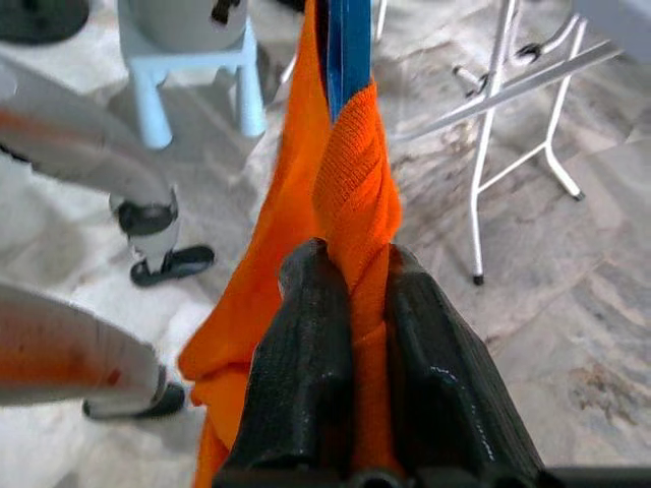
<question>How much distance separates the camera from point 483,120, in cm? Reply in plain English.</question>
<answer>Point 483,120 lies at roughly 91.3 cm from the camera.</answer>
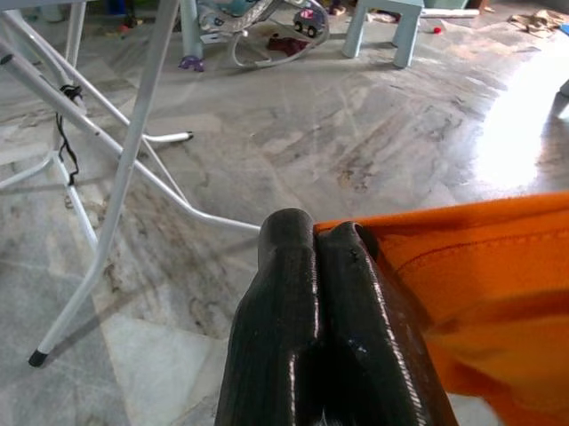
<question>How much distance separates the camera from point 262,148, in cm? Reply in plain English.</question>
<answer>Point 262,148 lies at roughly 124.7 cm from the camera.</answer>
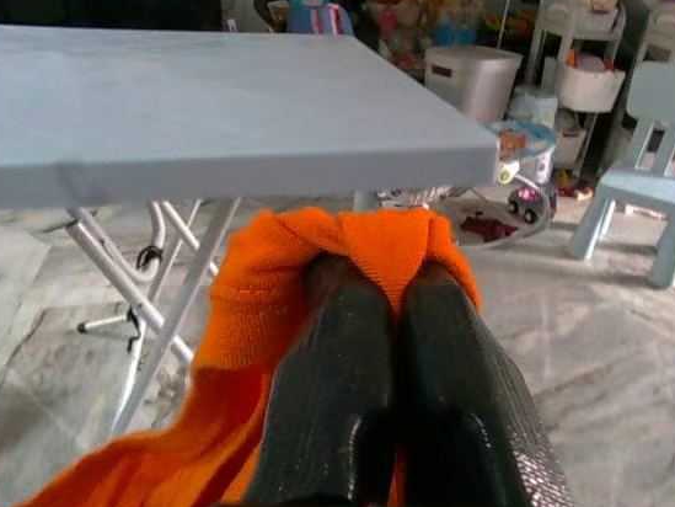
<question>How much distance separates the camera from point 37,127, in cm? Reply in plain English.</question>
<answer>Point 37,127 lies at roughly 47.4 cm from the camera.</answer>
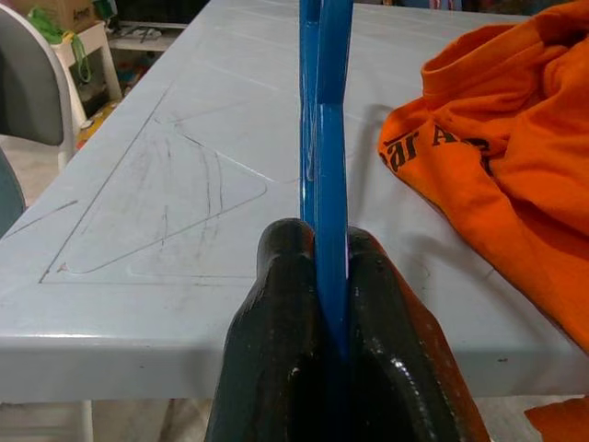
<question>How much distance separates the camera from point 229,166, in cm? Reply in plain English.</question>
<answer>Point 229,166 lies at roughly 23.1 cm from the camera.</answer>
